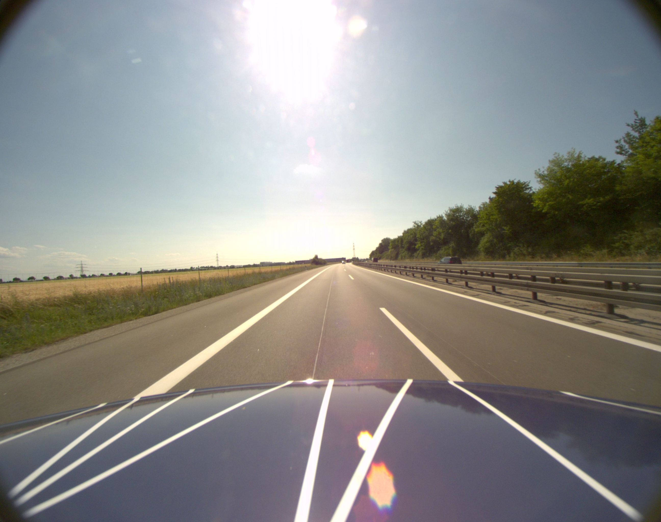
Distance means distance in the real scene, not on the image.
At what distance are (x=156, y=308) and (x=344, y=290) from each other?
330 inches

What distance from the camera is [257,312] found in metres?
7.95

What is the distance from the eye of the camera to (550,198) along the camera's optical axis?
26.4 m

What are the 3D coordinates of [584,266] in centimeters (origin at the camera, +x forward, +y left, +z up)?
(1829, -1988, -23)

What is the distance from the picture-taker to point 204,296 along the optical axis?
11.6 metres

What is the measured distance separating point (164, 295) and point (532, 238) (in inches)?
1554

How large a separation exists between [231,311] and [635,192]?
31.9 meters

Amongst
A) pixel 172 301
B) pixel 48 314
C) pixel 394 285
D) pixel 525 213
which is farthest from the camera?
pixel 525 213

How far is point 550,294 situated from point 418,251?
6934 cm

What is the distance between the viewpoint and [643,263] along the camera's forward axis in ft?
57.0

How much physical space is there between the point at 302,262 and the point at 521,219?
140ft

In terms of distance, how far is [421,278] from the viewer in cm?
1851

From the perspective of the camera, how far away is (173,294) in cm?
1147

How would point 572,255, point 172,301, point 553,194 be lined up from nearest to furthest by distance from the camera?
point 172,301 → point 572,255 → point 553,194

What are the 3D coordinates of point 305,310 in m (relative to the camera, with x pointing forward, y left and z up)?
(7.92, 0.90, -1.59)

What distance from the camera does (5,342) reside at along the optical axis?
17.6ft

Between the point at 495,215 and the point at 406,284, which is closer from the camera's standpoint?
the point at 406,284

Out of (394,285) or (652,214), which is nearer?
(394,285)

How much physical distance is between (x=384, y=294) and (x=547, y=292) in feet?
18.7

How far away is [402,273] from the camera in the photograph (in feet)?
82.2

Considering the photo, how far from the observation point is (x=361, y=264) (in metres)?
63.7

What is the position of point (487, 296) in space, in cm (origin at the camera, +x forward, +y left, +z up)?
(946, -634, -134)

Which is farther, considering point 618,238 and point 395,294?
point 618,238
